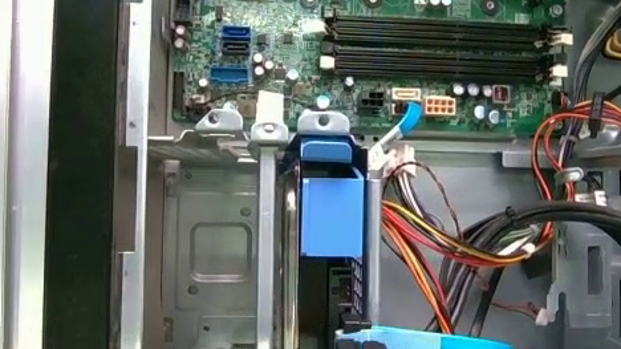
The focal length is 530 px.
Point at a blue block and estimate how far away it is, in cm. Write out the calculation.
Pixel: (333, 202)
Edges: (333, 178), (333, 256)
Size in the image = 256 - 178 = 78 px
Physical size: about 2.6 cm
Depth = focal length * physical size / size in the image = 530 * 2.6 / 78 = 17.7 cm
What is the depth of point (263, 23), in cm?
31.9
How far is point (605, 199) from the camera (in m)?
0.29
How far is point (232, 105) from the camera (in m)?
0.31
